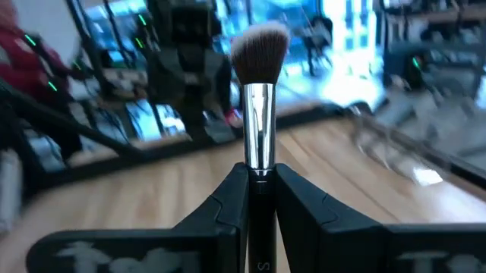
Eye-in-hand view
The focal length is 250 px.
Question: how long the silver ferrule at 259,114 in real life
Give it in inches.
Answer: 1.4 inches

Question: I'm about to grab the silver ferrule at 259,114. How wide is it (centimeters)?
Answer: 1.2 centimeters

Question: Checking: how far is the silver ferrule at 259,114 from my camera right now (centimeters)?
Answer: 9.8 centimeters

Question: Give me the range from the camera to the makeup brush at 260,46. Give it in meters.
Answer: 0.096 meters

